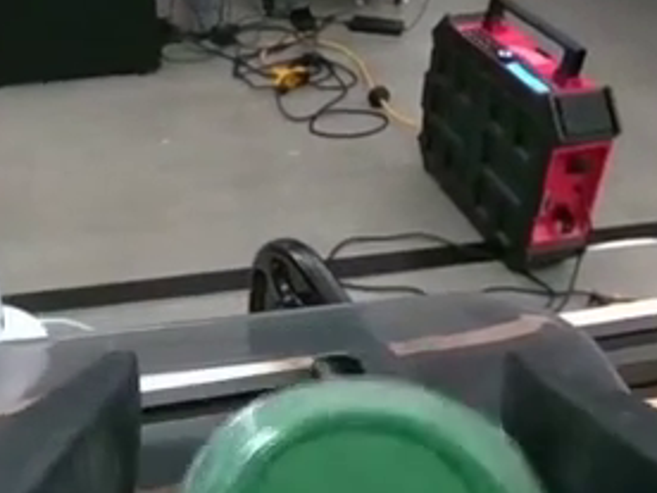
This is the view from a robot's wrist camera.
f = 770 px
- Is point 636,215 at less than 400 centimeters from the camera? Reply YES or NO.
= YES
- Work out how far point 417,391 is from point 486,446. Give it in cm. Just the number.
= 1.0
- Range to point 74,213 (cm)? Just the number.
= 181.6
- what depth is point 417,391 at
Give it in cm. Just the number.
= 9.2
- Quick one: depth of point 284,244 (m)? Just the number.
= 0.258
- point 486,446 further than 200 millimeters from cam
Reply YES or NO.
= NO
